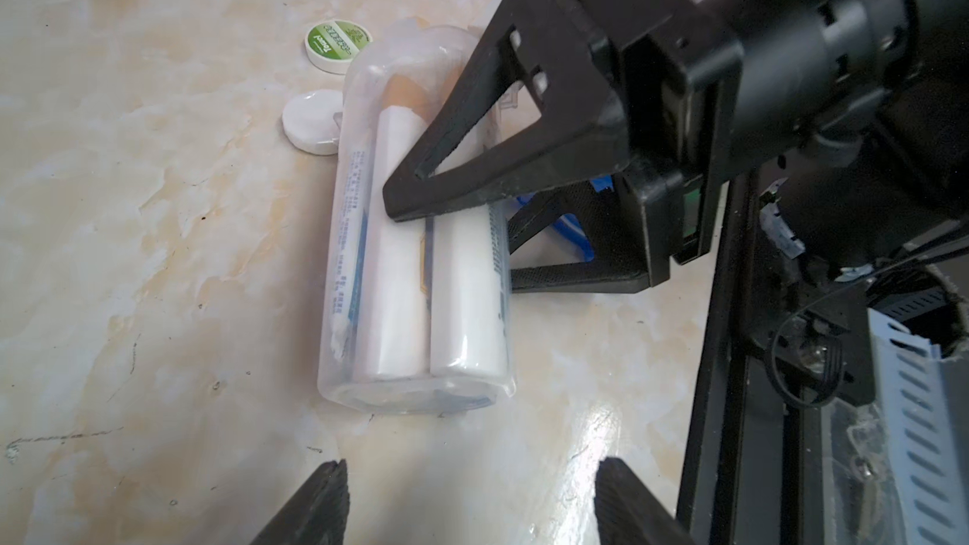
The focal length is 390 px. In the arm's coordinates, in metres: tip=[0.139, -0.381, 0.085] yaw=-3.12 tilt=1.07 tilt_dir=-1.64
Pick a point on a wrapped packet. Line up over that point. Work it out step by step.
Wrapped packet: pixel (347, 241)
Where the gripper would land: (436, 508)
Error right in the image ~ -0.040 m
Error up in the image ~ 0.071 m
Image right, in the arm's axes = (cos(yaw), sin(yaw)) = (cos(-3.12), sin(-3.12)) = (-1.000, -0.022)
Image up, in the arm's axes = (-sin(yaw), cos(yaw)) = (0.022, -1.000)
Move = error right * image right + error up * image up = -0.040 * (-1.000, -0.022) + 0.071 * (0.022, -1.000) = (0.042, -0.070) m
New position = tip + move = (0.139, -0.381) + (0.042, -0.070) = (0.181, -0.451) m
Length of the move = sqrt(0.042**2 + (-0.070)**2) = 0.082 m
Already lined up (within 0.02 m)? 0.082 >= 0.02, so no
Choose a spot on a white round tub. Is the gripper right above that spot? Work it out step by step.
White round tub: pixel (311, 120)
Where the gripper would land: (436, 508)
Error right in the image ~ -0.083 m
Error up in the image ~ 0.185 m
Image right, in the arm's axes = (cos(yaw), sin(yaw)) = (cos(-3.12), sin(-3.12)) = (-1.000, -0.022)
Image up, in the arm's axes = (-sin(yaw), cos(yaw)) = (0.022, -1.000)
Move = error right * image right + error up * image up = -0.083 * (-1.000, -0.022) + 0.185 * (0.022, -1.000) = (0.087, -0.183) m
New position = tip + move = (0.139, -0.381) + (0.087, -0.183) = (0.226, -0.564) m
Length of the move = sqrt(0.087**2 + (-0.183)**2) = 0.203 m
Lined up (within 0.02 m)? 0.203 >= 0.02, so no
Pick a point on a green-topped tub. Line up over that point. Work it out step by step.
Green-topped tub: pixel (338, 44)
Where the gripper would land: (436, 508)
Error right in the image ~ -0.082 m
Error up in the image ~ 0.265 m
Image right, in the arm's axes = (cos(yaw), sin(yaw)) = (cos(-3.12), sin(-3.12)) = (-1.000, -0.022)
Image up, in the arm's axes = (-sin(yaw), cos(yaw)) = (0.022, -1.000)
Move = error right * image right + error up * image up = -0.082 * (-1.000, -0.022) + 0.265 * (0.022, -1.000) = (0.088, -0.263) m
New position = tip + move = (0.139, -0.381) + (0.088, -0.263) = (0.227, -0.644) m
Length of the move = sqrt(0.088**2 + (-0.263)**2) = 0.277 m
Already lined up (within 0.02 m)? 0.277 >= 0.02, so no
